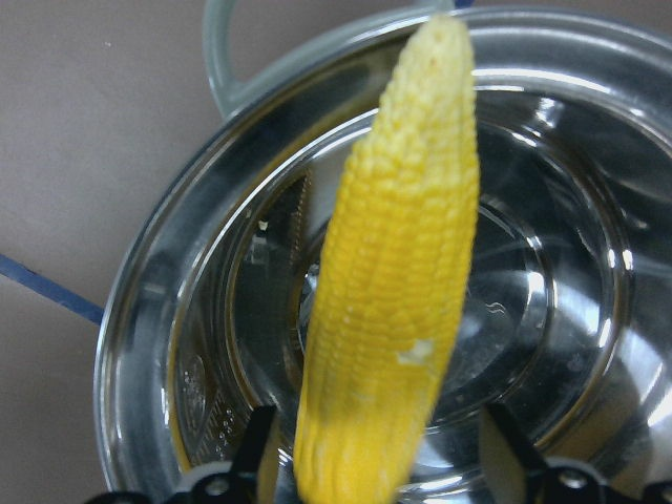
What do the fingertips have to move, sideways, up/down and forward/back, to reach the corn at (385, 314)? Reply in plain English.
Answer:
2 millimetres to the right, 41 millimetres up and 11 millimetres back.
